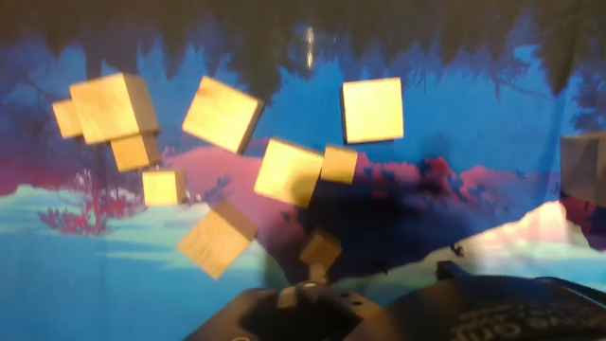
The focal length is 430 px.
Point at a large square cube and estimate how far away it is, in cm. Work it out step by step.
Pixel: (112, 98)
Opposite edges: (106, 77), (121, 137)
Apparent size = √((121 − 106)² + (137 − 77)²) = 62 px
True size ≈ 5.1 cm
Depth = focal length × true size / apparent size = 430 × 5.1 / 62 = 35.4 cm
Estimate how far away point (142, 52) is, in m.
0.403
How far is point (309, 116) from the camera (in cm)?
41.3
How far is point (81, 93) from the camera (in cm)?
36.1
